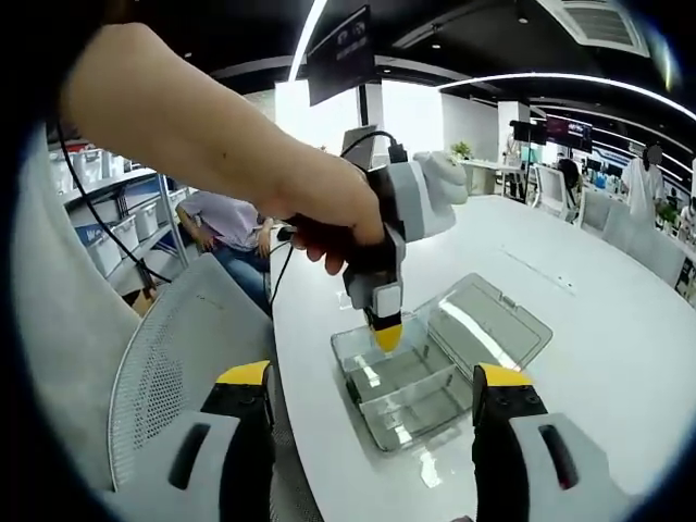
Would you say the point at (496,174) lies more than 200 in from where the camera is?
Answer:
Nope.
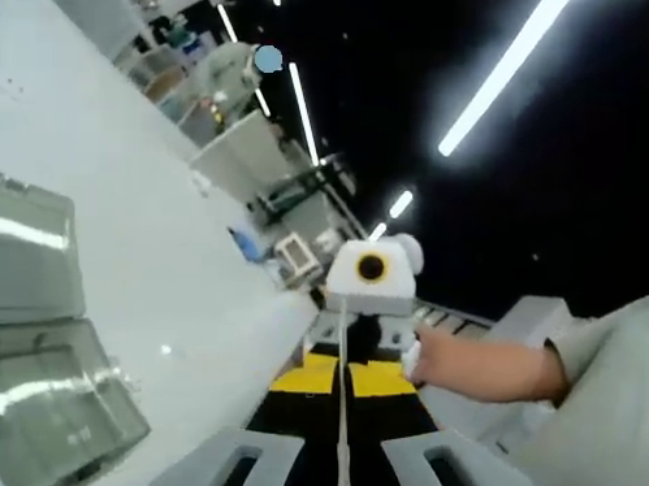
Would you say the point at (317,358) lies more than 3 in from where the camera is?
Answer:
Yep.
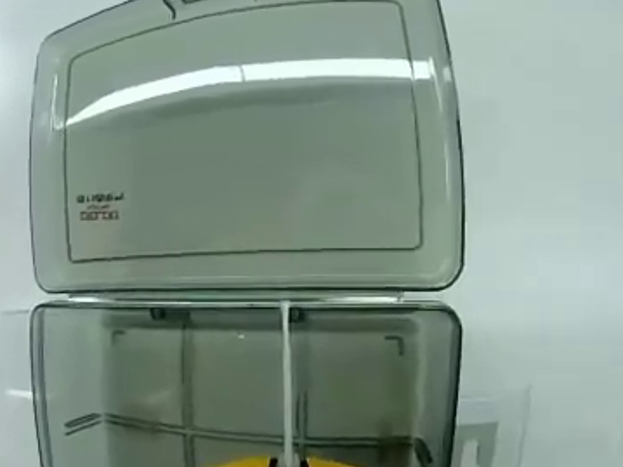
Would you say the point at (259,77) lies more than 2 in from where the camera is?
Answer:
Yep.
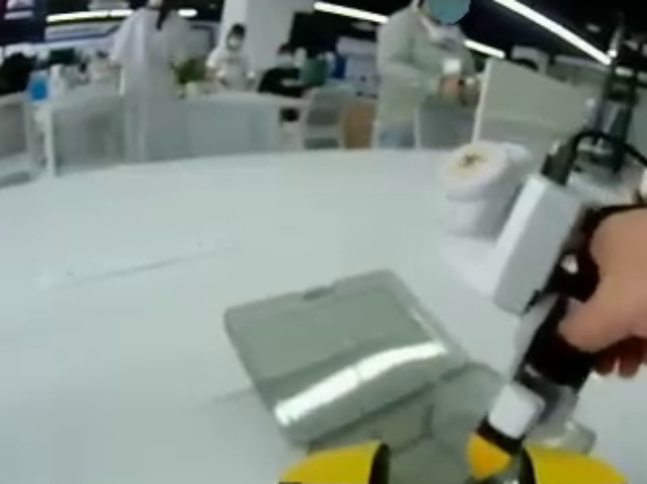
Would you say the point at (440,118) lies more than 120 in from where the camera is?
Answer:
Nope.
